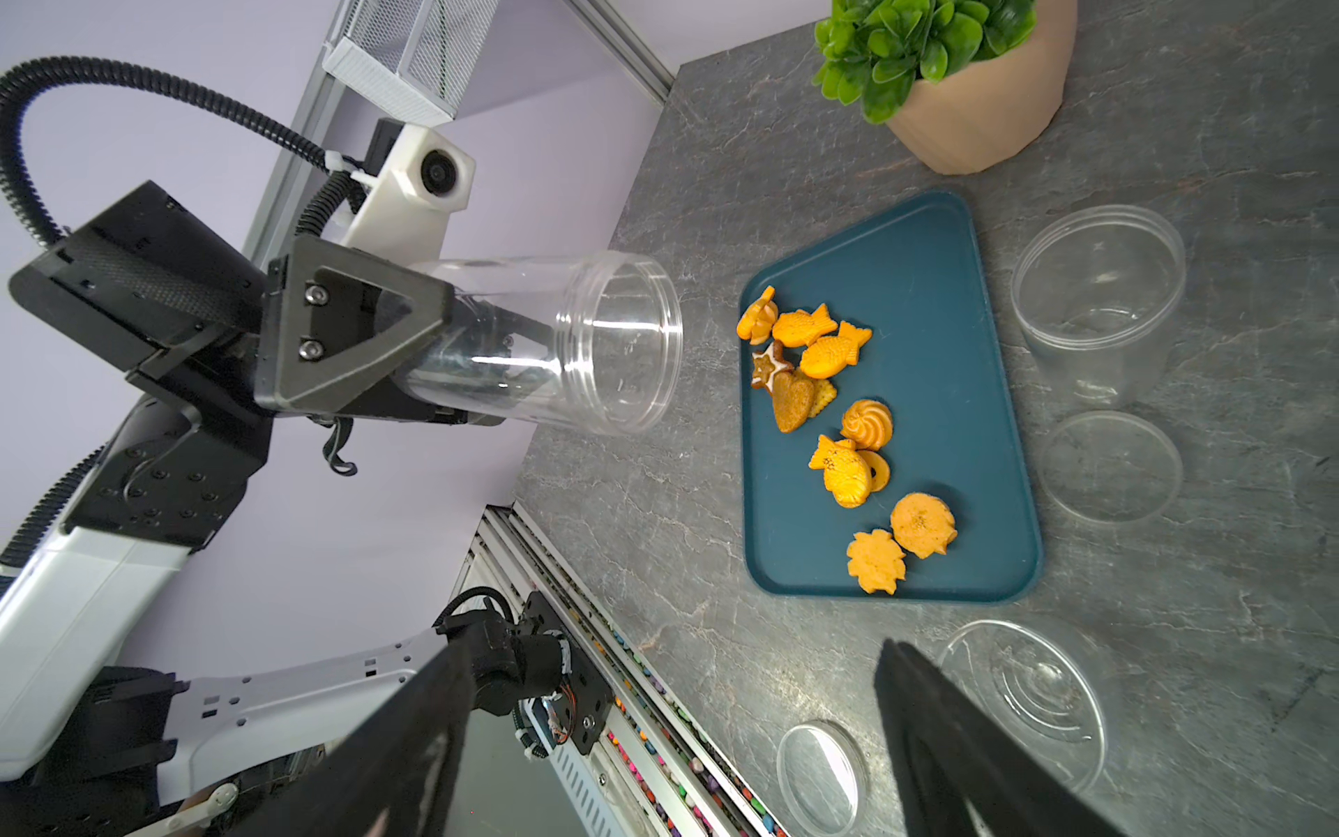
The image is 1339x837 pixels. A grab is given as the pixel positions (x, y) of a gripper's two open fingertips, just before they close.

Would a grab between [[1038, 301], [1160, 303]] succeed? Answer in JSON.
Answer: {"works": false, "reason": "too_narrow"}

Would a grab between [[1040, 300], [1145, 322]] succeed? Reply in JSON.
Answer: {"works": false, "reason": "too_narrow"}

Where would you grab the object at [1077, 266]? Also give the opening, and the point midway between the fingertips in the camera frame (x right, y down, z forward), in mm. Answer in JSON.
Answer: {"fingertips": [[997, 324], [1215, 285]], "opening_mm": 86, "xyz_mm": [223, -49, 248]}

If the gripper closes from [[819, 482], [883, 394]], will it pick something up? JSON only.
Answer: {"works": true}

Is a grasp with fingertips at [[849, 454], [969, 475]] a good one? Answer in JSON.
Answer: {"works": false, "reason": "finger_hits_object"}

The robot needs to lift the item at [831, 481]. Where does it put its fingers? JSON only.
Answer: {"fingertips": [[814, 484], [900, 442]]}

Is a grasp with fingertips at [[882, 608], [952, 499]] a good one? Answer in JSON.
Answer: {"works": true}

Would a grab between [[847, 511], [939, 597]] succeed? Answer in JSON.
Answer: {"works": false, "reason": "blocked"}

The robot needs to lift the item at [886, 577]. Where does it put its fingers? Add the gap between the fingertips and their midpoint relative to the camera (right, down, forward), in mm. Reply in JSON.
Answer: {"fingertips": [[879, 514], [932, 580]], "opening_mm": 55, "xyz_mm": [172, 97, 349]}

